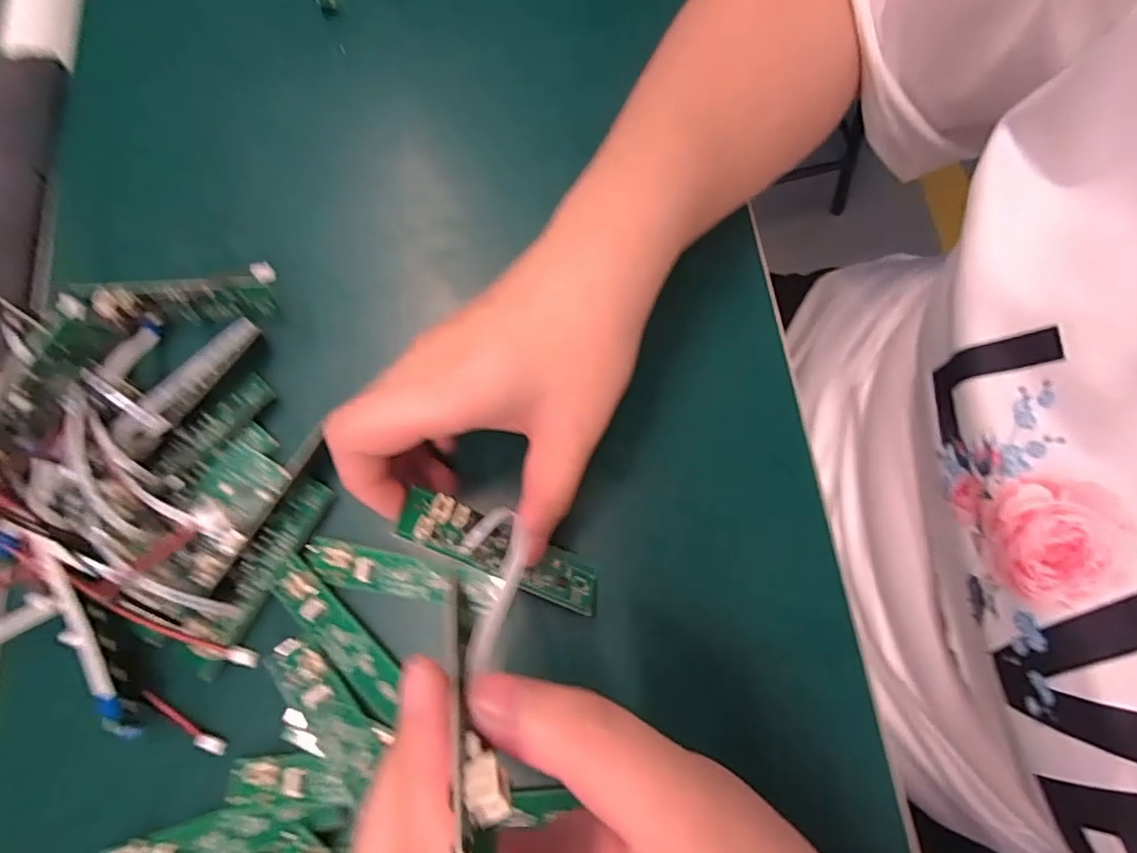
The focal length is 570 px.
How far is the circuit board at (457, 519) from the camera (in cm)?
21.7
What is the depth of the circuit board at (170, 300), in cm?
25.6
